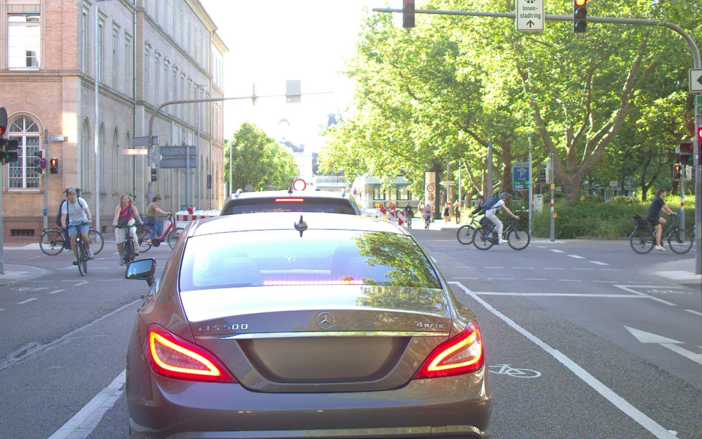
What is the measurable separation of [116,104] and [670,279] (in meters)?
29.3

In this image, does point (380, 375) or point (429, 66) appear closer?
point (380, 375)

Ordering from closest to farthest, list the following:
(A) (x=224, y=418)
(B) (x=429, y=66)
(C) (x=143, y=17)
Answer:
(A) (x=224, y=418) < (C) (x=143, y=17) < (B) (x=429, y=66)

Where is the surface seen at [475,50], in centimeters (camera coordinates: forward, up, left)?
(5668, 738, -574)

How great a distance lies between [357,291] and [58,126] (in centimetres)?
3971

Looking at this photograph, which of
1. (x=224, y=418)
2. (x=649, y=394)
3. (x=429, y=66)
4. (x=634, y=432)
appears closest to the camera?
(x=224, y=418)

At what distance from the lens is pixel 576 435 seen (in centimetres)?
827

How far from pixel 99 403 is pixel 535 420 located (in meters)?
3.27

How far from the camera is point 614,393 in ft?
33.0

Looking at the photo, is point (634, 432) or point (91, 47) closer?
point (634, 432)

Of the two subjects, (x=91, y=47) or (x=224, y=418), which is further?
(x=91, y=47)

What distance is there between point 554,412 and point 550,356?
321 cm

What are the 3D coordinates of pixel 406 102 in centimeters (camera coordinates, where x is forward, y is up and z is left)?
(7339, 656, -340)

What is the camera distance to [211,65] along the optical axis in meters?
79.6

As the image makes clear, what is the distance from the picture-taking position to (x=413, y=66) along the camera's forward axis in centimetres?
7051

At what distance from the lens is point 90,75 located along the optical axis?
44223 mm

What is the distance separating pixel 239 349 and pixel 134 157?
4914cm

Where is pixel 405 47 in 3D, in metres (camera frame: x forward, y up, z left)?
(70.24, 9.33, -3.18)

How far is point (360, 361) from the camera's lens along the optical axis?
5.74 m

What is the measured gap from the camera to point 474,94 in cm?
6585

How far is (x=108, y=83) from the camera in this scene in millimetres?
44649

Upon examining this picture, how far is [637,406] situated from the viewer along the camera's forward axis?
9455 millimetres

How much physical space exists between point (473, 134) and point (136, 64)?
75.8ft
